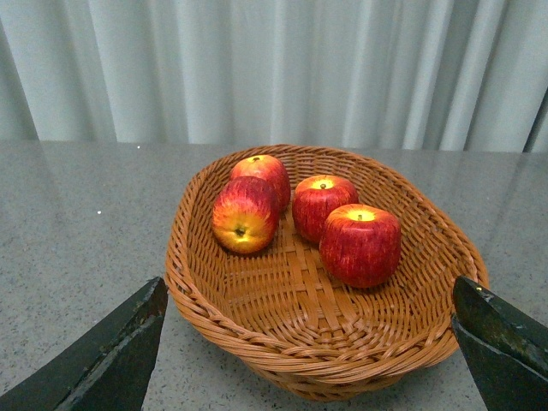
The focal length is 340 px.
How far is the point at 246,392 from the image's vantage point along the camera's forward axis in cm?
22.8

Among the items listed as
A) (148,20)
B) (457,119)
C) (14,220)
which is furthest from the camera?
(457,119)

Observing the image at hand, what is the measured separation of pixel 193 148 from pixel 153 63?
0.564ft

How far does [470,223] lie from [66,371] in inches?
18.41

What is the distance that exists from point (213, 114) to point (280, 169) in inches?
13.14

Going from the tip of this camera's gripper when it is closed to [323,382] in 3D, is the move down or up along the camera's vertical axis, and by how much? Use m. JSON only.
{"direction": "down", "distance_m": 0.065}

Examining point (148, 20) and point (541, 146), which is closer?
point (148, 20)

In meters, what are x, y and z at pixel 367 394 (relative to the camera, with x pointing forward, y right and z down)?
(0.229, 0.064, 0.124)

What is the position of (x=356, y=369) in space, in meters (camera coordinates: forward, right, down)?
(0.168, 0.041, 0.079)

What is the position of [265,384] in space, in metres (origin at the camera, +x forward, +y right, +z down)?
(0.233, -0.006, 0.119)

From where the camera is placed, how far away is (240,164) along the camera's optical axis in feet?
1.249

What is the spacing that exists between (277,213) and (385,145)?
444mm

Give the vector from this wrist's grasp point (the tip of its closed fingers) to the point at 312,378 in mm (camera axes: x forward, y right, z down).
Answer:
(69, 10, 63)

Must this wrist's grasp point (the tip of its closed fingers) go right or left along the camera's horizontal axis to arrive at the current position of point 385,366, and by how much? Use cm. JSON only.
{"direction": "right", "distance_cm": 4.7}

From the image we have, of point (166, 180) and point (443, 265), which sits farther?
point (166, 180)

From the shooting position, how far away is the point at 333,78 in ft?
2.093

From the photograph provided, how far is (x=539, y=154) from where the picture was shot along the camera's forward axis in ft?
2.149

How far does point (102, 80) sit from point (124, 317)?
2.215 ft

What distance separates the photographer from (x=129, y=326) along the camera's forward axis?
7.7cm

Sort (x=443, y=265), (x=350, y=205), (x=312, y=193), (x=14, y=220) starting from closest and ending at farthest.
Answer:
1. (x=443, y=265)
2. (x=350, y=205)
3. (x=312, y=193)
4. (x=14, y=220)

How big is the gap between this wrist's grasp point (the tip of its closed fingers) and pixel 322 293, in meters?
0.207

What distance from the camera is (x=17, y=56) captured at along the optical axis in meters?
0.595

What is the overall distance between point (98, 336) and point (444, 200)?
499 mm

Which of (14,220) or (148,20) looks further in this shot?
(148,20)

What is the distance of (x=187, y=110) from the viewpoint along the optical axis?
0.645m

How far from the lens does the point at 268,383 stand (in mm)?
234

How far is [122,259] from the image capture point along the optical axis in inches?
13.86
